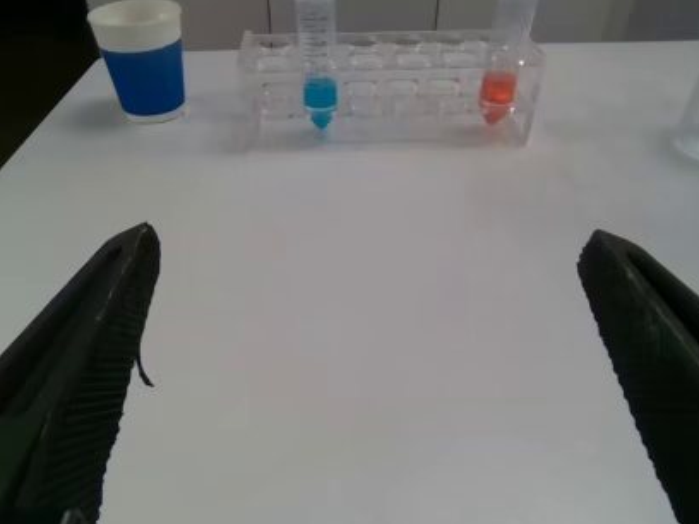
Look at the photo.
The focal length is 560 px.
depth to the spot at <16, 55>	272.9cm
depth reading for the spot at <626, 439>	26.1cm
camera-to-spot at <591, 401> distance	27.6cm
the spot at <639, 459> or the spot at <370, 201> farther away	the spot at <370, 201>
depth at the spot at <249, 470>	24.4cm
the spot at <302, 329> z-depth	30.9cm
